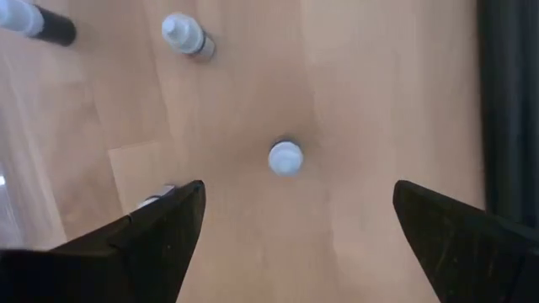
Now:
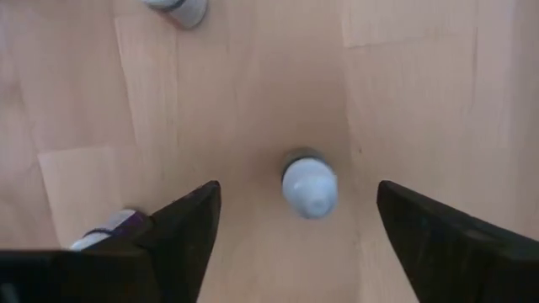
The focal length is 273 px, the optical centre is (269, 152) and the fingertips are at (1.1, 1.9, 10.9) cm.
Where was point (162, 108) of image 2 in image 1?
[189, 115]
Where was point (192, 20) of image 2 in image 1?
[206, 57]
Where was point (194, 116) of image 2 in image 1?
[210, 119]
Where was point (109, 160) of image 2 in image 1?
[156, 151]
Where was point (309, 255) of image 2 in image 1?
[292, 208]
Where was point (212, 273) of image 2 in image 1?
[223, 231]
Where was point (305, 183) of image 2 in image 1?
[280, 155]
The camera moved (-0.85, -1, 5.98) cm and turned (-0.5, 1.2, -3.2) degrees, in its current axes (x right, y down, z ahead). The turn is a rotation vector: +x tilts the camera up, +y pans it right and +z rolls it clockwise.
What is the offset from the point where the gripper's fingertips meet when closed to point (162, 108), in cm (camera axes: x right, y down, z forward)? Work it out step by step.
Same point in image 1: (189, 115)
Lens distortion: small
With the camera's turn undone = (189, 115) rotated by (0.5, -1.2, 3.2) degrees = (185, 108)
Disparity in x = 185 − 162 = 23 px
Pixels from centre = 185 − 269 = -84 px
Depth = (focal length × move right − pixels from centre × move ahead) / disparity = (273 × (-0.85) − (-84) × 5.98) / 23 = (-232.05 − (-502.32)) / 23 = 270.27 / 23 = 11.8 cm
Right of the camera = (x − centre x) × depth / focal length = (162 − 269) × 11.8 / 273 = -4.6 cm
Down from the camera = (y − centre y) × depth / focal length = (108 − 152) × 11.8 / 273 = -1.9 cm
Offset = (right, down, depth) − fingertips = (-4.6, -1.9, 11.8) − (1.1, 1.9, 10.9) = (-5.7, -3.8, 0.9) cm
Between the fingers? no
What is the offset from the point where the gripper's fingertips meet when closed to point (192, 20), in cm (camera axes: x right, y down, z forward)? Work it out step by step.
Same point in image 1: (206, 57)
Lens distortion: small
With the camera's turn undone = (206, 57) rotated by (0.5, -1.2, 3.2) degrees = (205, 50)
Disparity in y = 50 − 20 = 30 px
Pixels from centre = 50 − 152 = -102 px
Depth = (focal length × move down − pixels from centre × move ahead) / disparity = (273 × (-1) − (-102) × 5.98) / 30 = (-273 − (-609.96)) / 30 = 336.96 / 30 = 11.2 cm
Right of the camera = (x − centre x) × depth / focal length = (192 − 269) × 11.2 / 273 = -3.2 cm
Down from the camera = (y − centre y) × depth / focal length = (20 − 152) × 11.2 / 273 = -5.4 cm
Offset = (right, down, depth) − fingertips = (-3.2, -5.4, 11.2) − (1.1, 1.9, 10.9) = (-4.3, -7.3, 0.3) cm
Between the fingers? no
